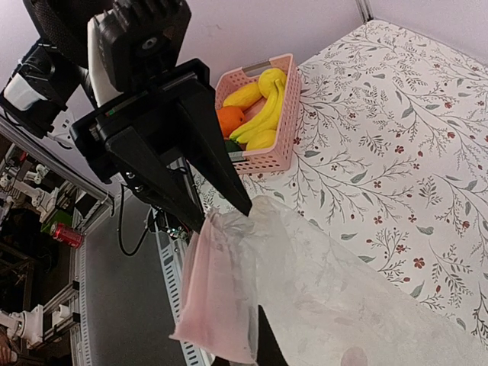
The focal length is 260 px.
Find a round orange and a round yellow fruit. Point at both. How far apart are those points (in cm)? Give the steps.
Round orange: at (231, 117), depth ≈ 57.5 cm
Round yellow fruit: at (270, 75), depth ≈ 56.5 cm
Offset across the image ≈ 13.4 cm
Depth offset = 57.5 - 56.5 = 1.0 cm
Distance = √(offset across the image² + depth offset²) = √(13.4² + 1.0²) = 13.4 cm
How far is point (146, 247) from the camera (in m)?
0.59
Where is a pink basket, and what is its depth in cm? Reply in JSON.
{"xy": [275, 158], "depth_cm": 46.1}
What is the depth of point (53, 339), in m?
0.59
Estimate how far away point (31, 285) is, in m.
2.48
